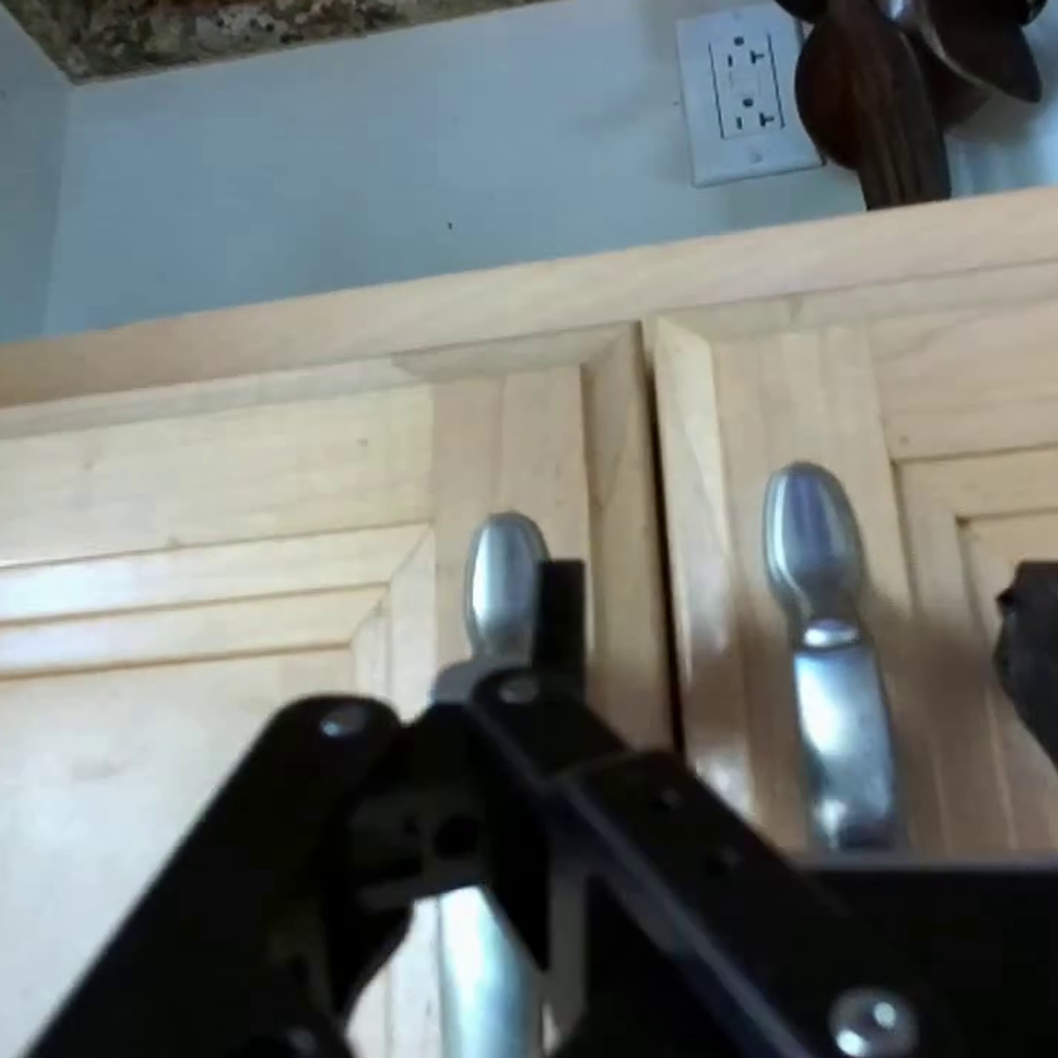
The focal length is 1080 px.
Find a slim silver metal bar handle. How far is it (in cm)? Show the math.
Pixel: (842, 735)
Endpoints: (792, 664), (873, 652)
Apparent span = sqrt((873 - 792)^2 + (664 - 652)^2) = 82 px
True span: about 1.1 cm
Depth = focal length * true span / apparent span = 1080 * 1.1 / 82 = 14.5 cm
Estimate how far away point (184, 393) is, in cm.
21.2
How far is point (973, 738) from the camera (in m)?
0.162
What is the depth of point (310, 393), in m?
0.208
